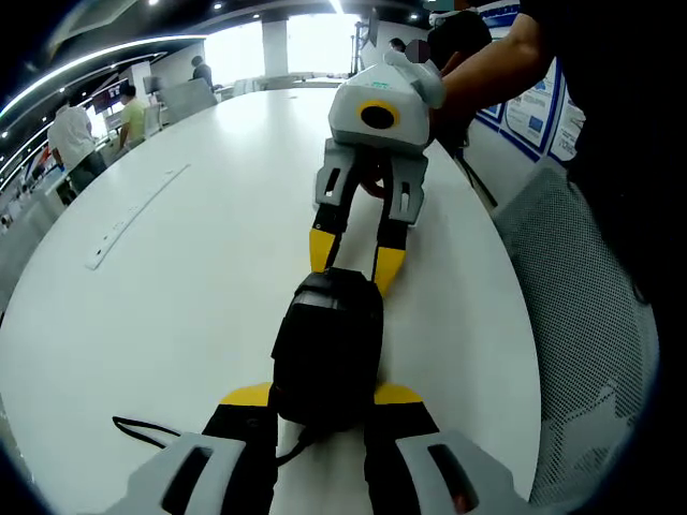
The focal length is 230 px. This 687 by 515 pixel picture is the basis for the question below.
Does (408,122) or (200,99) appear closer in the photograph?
(408,122)

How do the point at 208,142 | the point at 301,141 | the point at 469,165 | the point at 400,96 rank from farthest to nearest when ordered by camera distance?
the point at 469,165 > the point at 208,142 > the point at 301,141 > the point at 400,96

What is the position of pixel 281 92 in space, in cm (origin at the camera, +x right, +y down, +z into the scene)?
(-32.3, -115.1, 110.2)

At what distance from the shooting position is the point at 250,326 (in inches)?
7.00

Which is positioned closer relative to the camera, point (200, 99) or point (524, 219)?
point (524, 219)

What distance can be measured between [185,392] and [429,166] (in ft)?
1.610

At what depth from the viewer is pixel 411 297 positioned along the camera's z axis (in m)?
0.198

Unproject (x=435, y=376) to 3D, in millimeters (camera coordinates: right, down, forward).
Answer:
(81, 81, 153)

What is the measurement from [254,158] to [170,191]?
0.175 metres

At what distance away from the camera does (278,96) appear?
39.36 inches

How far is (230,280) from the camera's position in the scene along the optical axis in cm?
20.5

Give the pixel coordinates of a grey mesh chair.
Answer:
[580, 278]

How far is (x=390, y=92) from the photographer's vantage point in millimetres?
107

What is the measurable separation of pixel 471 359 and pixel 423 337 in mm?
51

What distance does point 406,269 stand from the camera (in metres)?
0.217

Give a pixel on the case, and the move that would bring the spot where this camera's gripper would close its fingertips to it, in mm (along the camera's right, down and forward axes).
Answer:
(327,349), offset (-5, -27, -26)

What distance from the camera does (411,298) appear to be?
7.76 inches

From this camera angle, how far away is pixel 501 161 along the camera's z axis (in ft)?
4.974

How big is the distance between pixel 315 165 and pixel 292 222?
6.11 inches
